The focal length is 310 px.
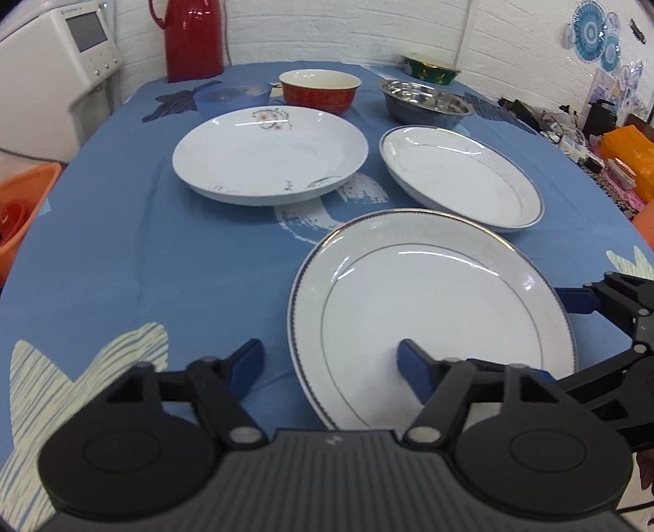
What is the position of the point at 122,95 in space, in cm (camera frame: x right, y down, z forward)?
(-57.2, -46.7, 55.3)

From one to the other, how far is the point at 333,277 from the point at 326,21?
2.521 feet

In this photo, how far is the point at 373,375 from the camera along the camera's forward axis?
154 mm

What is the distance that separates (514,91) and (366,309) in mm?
1175

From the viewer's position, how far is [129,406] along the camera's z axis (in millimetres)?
59

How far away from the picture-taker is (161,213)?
0.744ft

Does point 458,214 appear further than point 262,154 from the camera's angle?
No

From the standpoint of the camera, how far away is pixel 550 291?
177 mm

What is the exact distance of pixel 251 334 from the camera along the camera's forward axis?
170 millimetres

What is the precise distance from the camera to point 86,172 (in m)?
0.266

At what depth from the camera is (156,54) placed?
514 mm

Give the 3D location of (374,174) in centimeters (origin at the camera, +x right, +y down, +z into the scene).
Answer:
(3.7, -9.6, 29.2)

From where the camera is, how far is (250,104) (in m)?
0.311

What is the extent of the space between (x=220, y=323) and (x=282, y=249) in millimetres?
71

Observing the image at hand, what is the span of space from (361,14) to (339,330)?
0.831 meters

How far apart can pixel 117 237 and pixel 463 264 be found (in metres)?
0.275

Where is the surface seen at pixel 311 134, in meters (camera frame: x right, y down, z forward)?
(-0.029, -0.151, 0.311)

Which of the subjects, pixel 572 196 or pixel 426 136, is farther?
pixel 572 196

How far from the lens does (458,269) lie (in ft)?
0.670

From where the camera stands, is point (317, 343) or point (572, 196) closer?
point (317, 343)

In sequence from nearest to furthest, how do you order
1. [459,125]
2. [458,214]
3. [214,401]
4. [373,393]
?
[214,401] → [373,393] → [458,214] → [459,125]

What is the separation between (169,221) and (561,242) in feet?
1.270

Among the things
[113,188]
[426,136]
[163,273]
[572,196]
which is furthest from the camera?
[572,196]
